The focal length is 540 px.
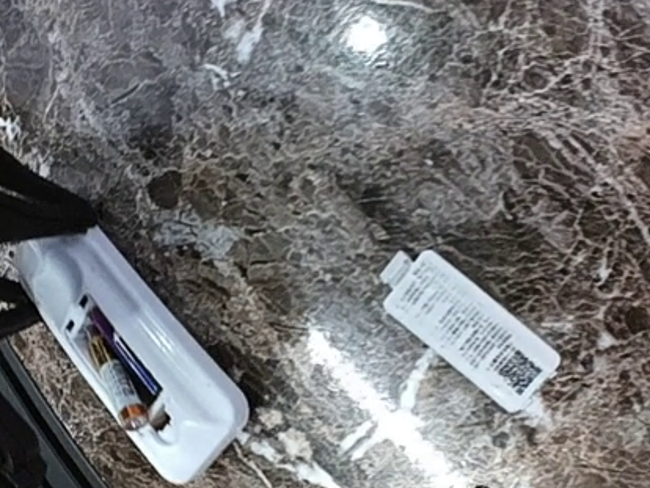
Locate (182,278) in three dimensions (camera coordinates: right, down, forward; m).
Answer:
(-0.055, 0.013, 0.203)

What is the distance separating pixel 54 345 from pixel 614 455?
0.24 m

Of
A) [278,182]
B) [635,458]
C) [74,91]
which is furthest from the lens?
[74,91]

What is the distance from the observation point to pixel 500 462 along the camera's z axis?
0.525 feet

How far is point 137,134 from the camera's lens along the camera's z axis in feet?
0.69

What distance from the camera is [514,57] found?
15.7 centimetres

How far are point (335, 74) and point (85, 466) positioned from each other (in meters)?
0.21

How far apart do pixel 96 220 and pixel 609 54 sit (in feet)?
0.66

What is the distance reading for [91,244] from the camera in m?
0.20

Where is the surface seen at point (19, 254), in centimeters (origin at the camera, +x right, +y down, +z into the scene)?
(-13.6, 0.5, 21.4)

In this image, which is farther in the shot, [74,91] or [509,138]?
[74,91]

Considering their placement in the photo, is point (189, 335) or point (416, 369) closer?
point (416, 369)

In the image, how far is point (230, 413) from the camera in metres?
0.18

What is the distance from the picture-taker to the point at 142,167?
21.0 cm

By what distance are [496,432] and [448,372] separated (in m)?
0.03

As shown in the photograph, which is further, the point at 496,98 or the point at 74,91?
the point at 74,91

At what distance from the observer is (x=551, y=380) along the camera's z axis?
155 millimetres

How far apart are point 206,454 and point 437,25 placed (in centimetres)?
16.8

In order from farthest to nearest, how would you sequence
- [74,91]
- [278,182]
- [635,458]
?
[74,91], [278,182], [635,458]

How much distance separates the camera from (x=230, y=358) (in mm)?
196

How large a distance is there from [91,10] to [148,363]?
0.17 metres

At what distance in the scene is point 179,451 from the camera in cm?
18.1

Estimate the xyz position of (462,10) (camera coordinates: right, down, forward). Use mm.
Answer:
(46, -77, 163)
